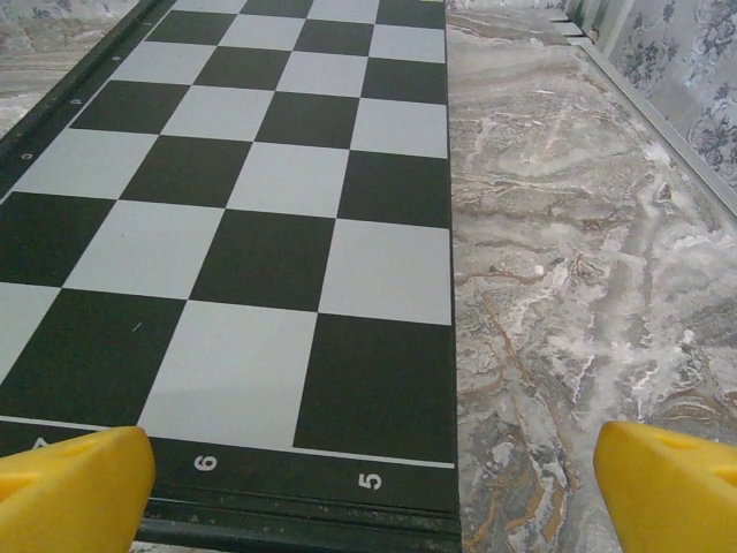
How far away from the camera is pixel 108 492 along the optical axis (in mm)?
80

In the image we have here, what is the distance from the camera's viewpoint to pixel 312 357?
12.5cm

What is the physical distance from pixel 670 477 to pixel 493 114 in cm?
24.4

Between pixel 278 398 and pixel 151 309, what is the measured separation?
0.049 m

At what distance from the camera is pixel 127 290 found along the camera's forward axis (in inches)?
5.37

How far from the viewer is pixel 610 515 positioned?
0.295ft

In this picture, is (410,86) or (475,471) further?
(410,86)

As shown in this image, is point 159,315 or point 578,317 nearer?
point 159,315

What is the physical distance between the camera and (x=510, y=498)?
0.462 feet

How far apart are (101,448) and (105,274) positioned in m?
0.077

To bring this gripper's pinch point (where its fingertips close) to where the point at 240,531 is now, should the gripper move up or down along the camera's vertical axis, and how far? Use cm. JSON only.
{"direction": "down", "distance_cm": 2.1}

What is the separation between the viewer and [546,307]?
187 millimetres

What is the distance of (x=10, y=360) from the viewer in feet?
0.398

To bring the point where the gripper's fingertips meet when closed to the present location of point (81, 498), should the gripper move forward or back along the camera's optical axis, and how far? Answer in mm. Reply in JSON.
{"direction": "back", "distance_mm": 21}

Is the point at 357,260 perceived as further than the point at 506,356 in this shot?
No

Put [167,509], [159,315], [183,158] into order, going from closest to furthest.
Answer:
[167,509] < [159,315] < [183,158]

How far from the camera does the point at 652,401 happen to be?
0.163 m

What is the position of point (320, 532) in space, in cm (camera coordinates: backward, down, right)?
(-9.9, 5.7, -1.1)

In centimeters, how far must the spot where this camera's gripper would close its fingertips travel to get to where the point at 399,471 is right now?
1.8

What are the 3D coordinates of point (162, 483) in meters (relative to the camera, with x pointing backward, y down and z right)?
(-0.104, 0.048, -0.048)

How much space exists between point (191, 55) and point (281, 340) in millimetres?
176

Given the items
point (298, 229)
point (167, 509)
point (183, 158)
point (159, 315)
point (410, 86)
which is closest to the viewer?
point (167, 509)

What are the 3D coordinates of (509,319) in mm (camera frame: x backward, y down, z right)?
(-183, 17, 57)

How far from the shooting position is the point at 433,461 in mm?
108

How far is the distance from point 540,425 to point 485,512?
0.036 meters

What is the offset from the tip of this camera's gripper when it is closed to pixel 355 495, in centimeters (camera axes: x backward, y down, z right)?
(-1.0, 1.5, -0.4)

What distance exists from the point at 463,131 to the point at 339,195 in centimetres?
12.9
